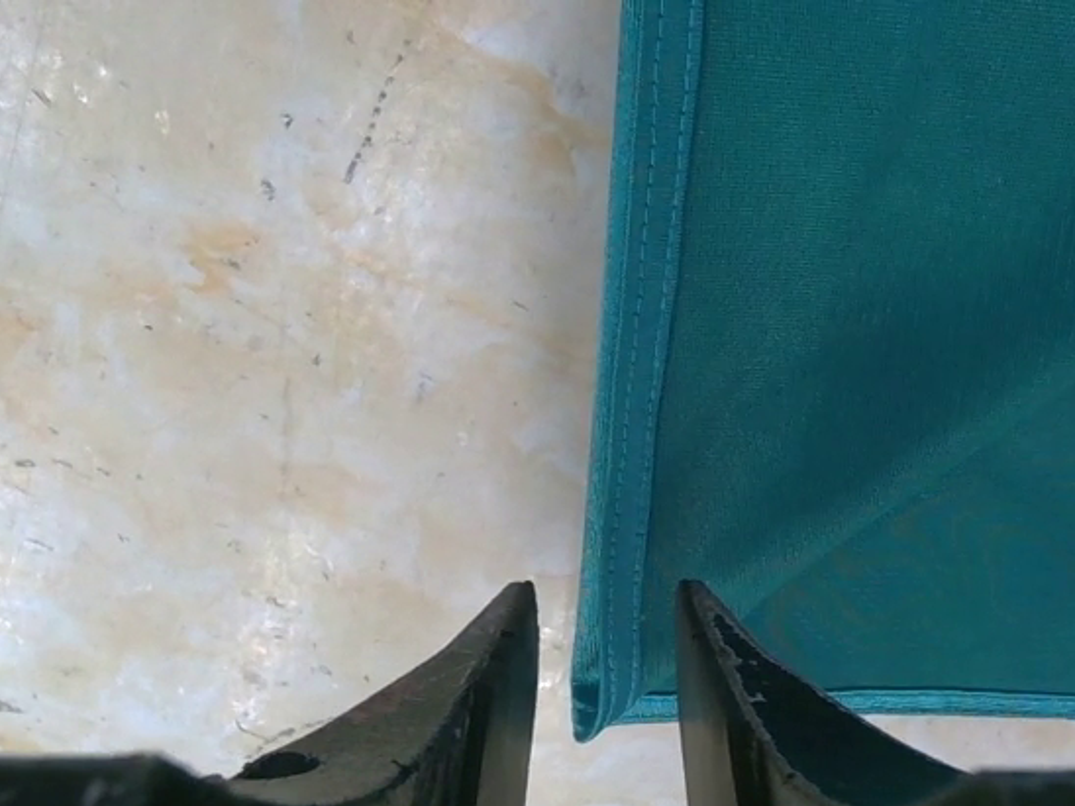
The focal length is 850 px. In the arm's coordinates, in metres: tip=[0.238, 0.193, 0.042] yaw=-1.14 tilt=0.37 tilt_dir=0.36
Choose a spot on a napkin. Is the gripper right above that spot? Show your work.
Napkin: at (1074, 353)
Spot straight below the gripper: (604, 525)
Error right in the image ≈ 0.086 m
Error up in the image ≈ 0.036 m
Image right, in the arm's axes = (cos(yaw), sin(yaw)) = (cos(-1.14), sin(-1.14)) = (0.418, -0.909)
Image up, in the arm's axes = (-sin(yaw), cos(yaw)) = (0.909, 0.418)
Move = error right × image right + error up × image up = 0.086 × (0.418, -0.909) + 0.036 × (0.909, 0.418) = (0.069, -0.063) m
New position = tip + move = (0.238, 0.193) + (0.069, -0.063) = (0.307, 0.130) m
Length of the move = √(0.069² + (-0.063)²) = 0.093 m
Lined up (within 0.02 m)? 0.093 ≥ 0.02, so no
